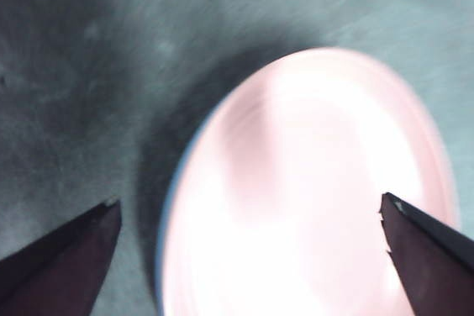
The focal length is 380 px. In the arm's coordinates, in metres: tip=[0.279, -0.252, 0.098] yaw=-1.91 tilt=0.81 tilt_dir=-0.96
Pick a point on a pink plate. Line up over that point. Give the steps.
Pink plate: at (272, 232)
Where the gripper would land: (187, 210)
Offset right in the image ≈ 0.056 m
Offset up in the image ≈ -0.011 m
Image right, in the arm's axes = (cos(yaw), sin(yaw)) = (cos(-1.91), sin(-1.91)) = (-0.333, -0.943)
Image up, in the arm's axes = (-sin(yaw), cos(yaw)) = (0.943, -0.333)
Move = offset right × image right + offset up × image up = 0.056 × (-0.333, -0.943) + (-0.011) × (0.943, -0.333) = (-0.029, -0.049) m
Goal = tip + move = (0.279, -0.252) + (-0.029, -0.049) = (0.250, -0.301) m
Length of the move = √((-0.029)² + (-0.049)²) = 0.057 m
Already lined up (within 0.02 m)? 0.057 ≥ 0.02, so no
